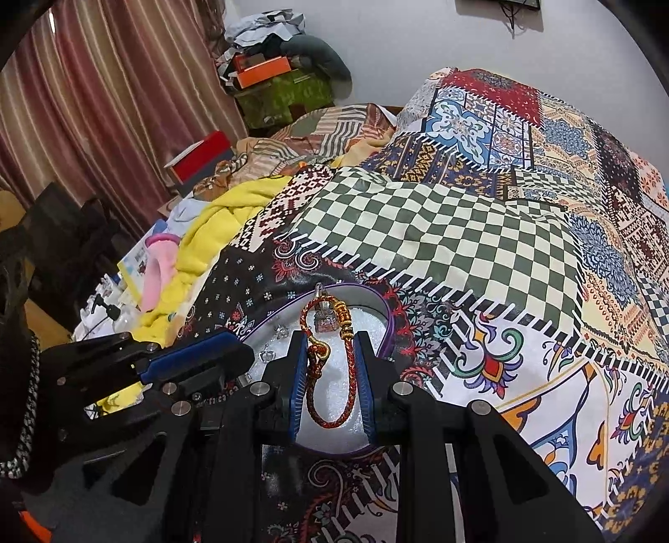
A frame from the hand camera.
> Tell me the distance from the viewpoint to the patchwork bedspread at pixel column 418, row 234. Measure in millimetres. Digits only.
190
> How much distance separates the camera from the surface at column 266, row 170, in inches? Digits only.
25.7
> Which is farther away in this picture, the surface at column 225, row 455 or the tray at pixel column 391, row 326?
tray at pixel column 391, row 326
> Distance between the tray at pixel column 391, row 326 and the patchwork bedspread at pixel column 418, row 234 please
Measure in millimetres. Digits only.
87
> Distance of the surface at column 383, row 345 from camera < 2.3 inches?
No
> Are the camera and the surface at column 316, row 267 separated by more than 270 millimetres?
No
